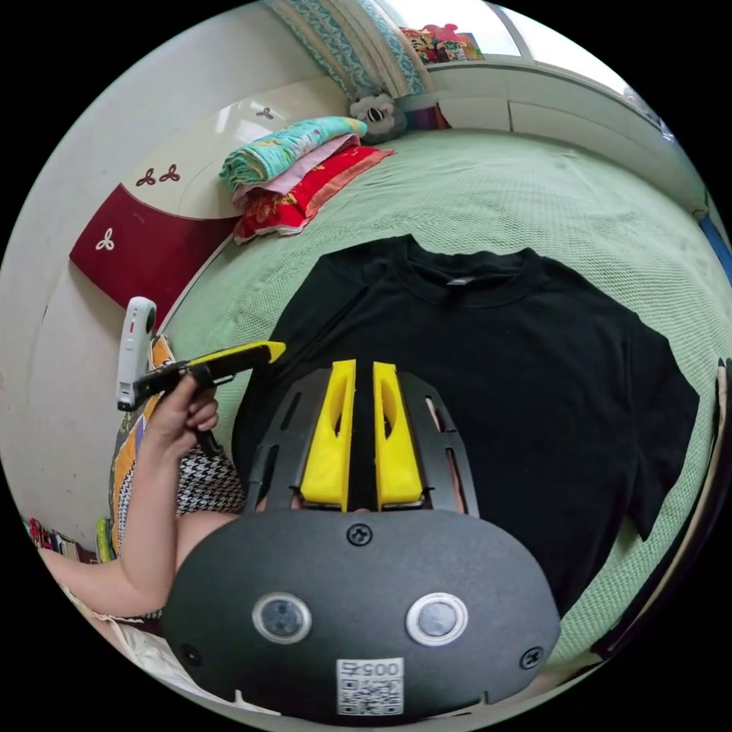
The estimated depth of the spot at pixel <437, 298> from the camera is 0.283 m.
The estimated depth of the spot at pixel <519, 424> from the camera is 0.191 m.
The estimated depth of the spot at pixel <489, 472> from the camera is 0.187 m.
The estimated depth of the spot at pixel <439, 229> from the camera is 0.353 m.
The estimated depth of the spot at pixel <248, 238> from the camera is 0.780 m.
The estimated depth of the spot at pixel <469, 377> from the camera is 0.232 m.
